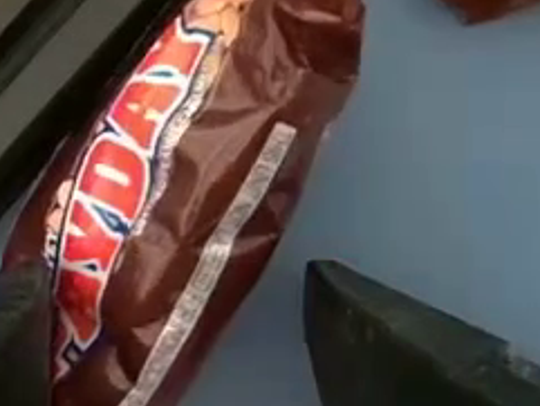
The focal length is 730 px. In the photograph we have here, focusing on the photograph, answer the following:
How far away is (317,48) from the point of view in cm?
9.5

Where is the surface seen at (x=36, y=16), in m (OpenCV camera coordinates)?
(-0.033, -0.026, 0.097)

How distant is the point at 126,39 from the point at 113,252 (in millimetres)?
31

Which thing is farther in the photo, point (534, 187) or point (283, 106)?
point (534, 187)

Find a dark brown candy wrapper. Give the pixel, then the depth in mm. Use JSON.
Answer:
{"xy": [189, 196], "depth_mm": 91}

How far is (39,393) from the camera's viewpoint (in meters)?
0.087

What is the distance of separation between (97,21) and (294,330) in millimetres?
54

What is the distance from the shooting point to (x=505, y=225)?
0.374ft

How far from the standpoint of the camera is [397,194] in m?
0.114

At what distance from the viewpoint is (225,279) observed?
9.3 cm

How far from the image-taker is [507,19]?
4.58 inches

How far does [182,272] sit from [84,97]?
30mm

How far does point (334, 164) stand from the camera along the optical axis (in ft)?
0.374

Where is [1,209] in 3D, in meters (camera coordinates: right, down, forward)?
(-0.041, 0.001, 0.106)

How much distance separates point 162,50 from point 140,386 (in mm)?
45

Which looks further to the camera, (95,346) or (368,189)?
(368,189)

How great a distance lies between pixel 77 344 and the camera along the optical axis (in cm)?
9.5
